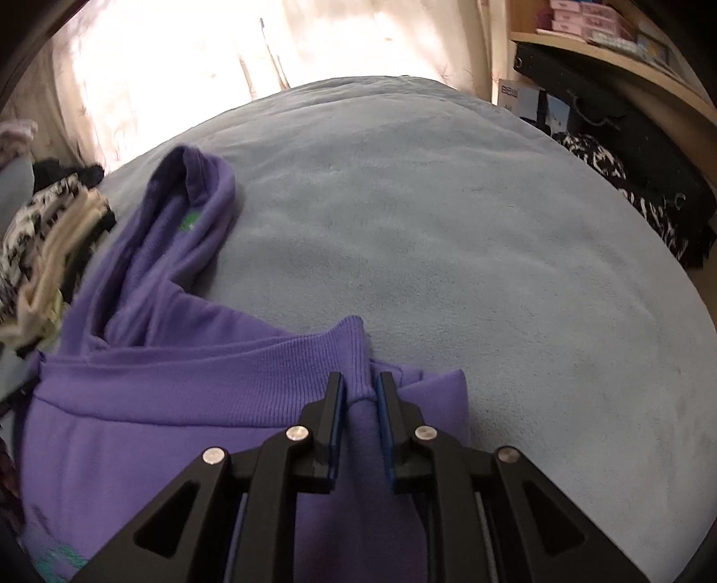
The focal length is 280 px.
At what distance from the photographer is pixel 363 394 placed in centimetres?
10.6

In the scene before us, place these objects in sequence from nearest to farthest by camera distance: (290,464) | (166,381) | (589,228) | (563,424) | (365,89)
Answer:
(290,464)
(563,424)
(166,381)
(589,228)
(365,89)

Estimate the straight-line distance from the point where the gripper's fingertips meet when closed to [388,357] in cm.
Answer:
2.2

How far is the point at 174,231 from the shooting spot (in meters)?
0.233

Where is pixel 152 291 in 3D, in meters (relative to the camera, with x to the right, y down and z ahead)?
(-0.170, -0.014, 0.177)

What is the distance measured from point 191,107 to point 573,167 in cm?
119.4

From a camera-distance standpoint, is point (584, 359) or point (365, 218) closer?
point (584, 359)

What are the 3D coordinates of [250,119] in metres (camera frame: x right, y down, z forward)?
(-0.276, -0.475, 0.528)

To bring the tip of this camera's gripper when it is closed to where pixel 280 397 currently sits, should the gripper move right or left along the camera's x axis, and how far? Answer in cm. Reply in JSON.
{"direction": "left", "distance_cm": 4.1}

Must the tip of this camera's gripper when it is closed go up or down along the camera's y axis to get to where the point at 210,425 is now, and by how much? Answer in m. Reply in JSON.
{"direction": "down", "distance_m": 0.027}

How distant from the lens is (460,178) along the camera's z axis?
0.253 metres

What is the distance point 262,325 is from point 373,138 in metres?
0.306

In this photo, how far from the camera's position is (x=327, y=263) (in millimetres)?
196

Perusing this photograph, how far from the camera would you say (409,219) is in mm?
218

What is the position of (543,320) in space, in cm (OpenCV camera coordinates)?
(11.8, 0.8, 14.8)

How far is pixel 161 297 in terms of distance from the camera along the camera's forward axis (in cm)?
17.1

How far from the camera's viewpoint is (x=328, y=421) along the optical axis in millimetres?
84

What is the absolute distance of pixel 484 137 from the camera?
31.8 cm

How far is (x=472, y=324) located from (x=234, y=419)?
5.64 inches

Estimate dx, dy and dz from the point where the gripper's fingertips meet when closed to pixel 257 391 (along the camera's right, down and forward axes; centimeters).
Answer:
(-5.4, 0.7, 0.1)

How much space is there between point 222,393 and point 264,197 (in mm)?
218

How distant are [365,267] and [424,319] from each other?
0.058 m

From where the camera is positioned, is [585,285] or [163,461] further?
[585,285]

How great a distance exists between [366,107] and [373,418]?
543 millimetres

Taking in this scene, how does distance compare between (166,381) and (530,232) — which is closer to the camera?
(166,381)

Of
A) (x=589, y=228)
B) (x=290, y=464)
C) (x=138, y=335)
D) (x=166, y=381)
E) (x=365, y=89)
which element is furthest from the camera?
(x=365, y=89)

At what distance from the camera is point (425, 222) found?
0.703ft
